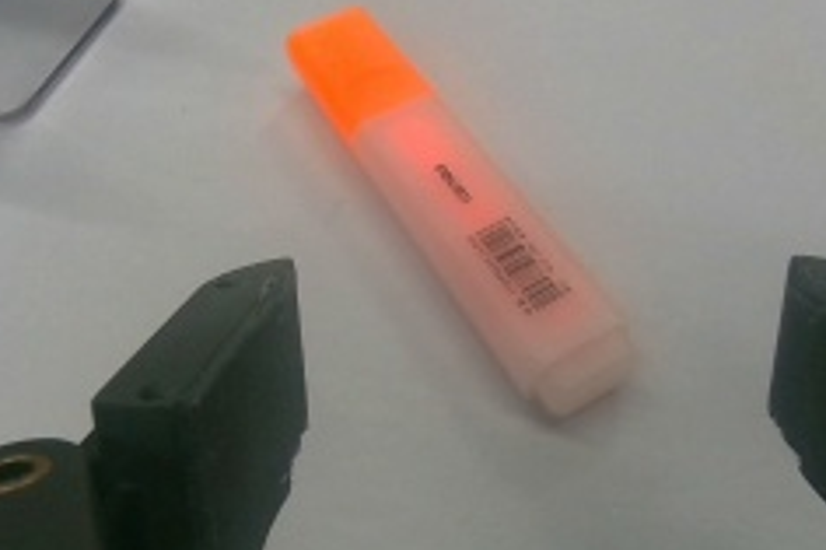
What width must the gripper clear to close on the orange highlighter? Measure in meters. Answer: About 0.023 meters across.
What's the distance from my viewpoint to the orange highlighter? Measure in meters. Answer: Close to 0.160 meters.
